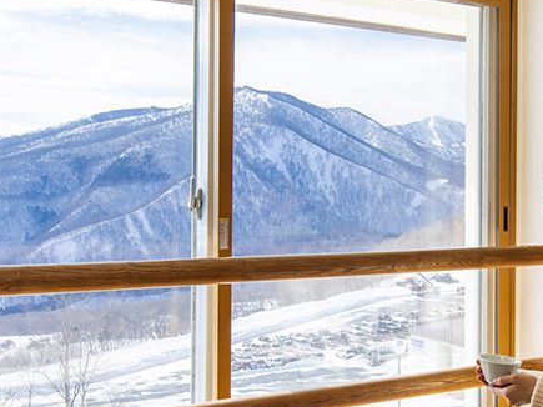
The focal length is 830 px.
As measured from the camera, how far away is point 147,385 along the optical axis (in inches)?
99.1

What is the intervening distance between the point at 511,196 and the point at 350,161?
0.71 meters

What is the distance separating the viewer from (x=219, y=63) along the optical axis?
2527 mm

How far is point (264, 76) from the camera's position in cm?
268

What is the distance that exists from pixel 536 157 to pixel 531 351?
729 mm

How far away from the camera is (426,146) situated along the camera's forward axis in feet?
9.98

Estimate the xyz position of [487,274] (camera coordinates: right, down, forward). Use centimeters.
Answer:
(83, 27, 313)

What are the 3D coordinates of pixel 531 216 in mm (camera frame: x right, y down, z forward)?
(987, 49, 3062)

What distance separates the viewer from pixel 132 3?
250cm

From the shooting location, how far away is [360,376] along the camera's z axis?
9.43 feet

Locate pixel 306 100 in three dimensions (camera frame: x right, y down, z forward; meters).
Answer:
(0.12, -0.35, 2.78)

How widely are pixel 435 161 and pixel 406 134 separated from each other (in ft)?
0.56

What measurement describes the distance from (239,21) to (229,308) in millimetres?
905

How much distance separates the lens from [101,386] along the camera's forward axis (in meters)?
2.45

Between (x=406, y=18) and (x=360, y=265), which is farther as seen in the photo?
(x=406, y=18)

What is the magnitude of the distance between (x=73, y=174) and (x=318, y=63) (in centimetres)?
91

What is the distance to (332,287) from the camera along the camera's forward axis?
2.83 meters

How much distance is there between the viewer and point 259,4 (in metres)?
2.68

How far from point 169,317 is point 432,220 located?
1.08 metres

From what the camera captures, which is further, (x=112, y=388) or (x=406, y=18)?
(x=406, y=18)
